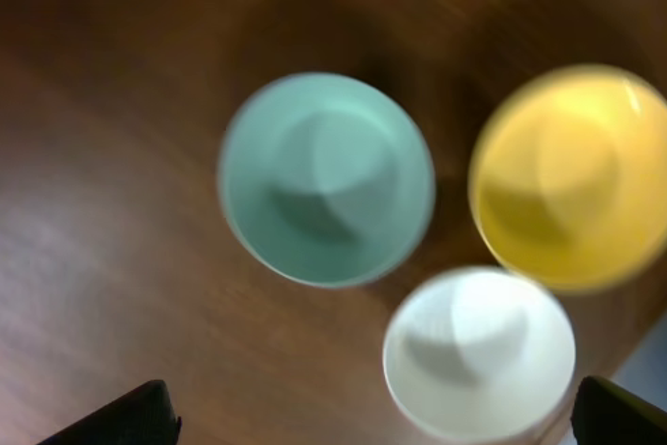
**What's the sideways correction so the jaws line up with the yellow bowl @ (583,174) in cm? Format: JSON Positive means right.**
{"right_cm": 13.3}

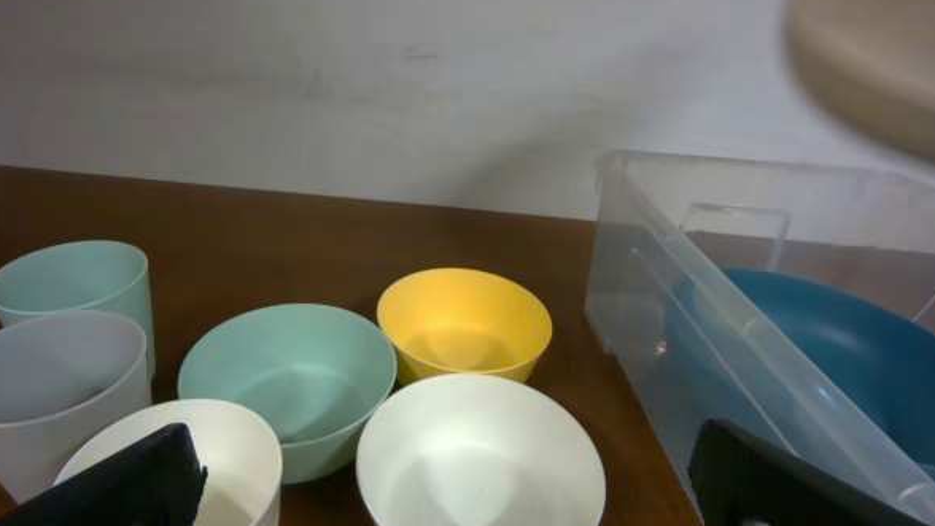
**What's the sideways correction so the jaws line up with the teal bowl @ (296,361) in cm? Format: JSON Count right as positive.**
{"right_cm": -10.5}

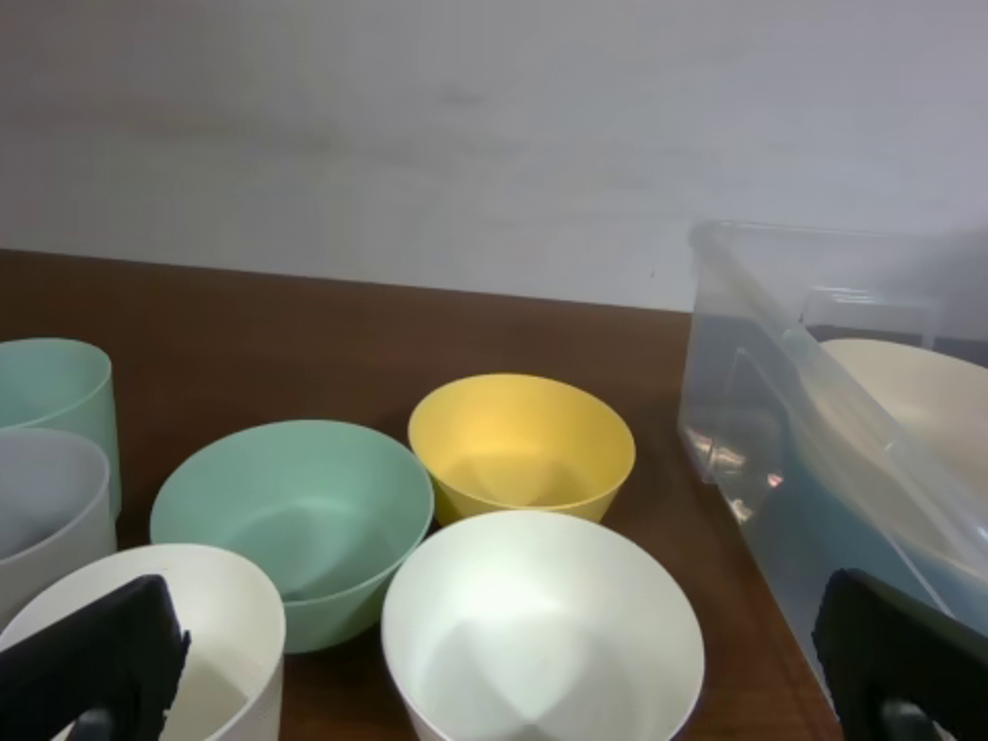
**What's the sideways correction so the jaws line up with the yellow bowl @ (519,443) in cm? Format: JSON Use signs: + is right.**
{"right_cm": 0.8}

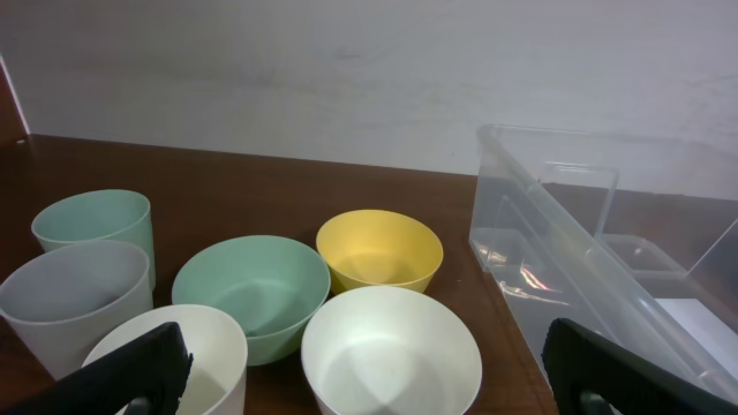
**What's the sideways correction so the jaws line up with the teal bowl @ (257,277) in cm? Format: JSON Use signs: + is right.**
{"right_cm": -10.4}

